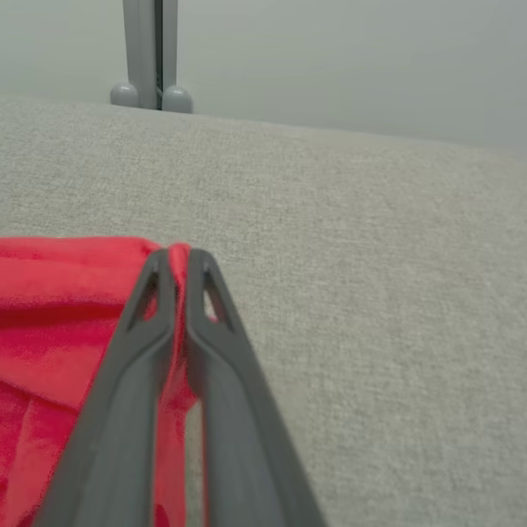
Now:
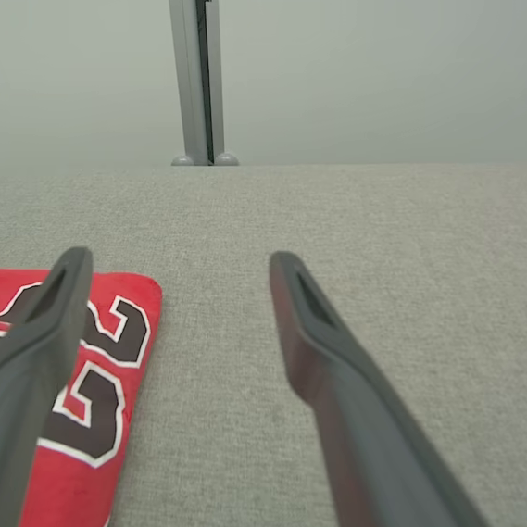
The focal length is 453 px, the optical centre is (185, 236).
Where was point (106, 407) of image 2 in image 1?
out of view
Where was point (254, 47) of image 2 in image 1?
out of view
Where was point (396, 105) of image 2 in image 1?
[391, 51]
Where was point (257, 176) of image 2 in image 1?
[181, 134]
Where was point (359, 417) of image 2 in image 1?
on the gripper
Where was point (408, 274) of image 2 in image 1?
[361, 345]
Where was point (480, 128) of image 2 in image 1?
[485, 93]
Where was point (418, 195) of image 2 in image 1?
[398, 196]
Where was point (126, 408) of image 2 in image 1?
out of view
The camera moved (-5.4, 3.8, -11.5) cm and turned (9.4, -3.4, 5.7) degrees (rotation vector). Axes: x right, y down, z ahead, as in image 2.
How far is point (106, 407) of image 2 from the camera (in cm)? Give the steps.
In image 1: out of view, so can't triangulate
Estimated depth ≈ 19.2 cm
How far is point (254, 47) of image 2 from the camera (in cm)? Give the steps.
In image 1: out of view, so can't triangulate
Estimated depth ≈ 63.3 cm
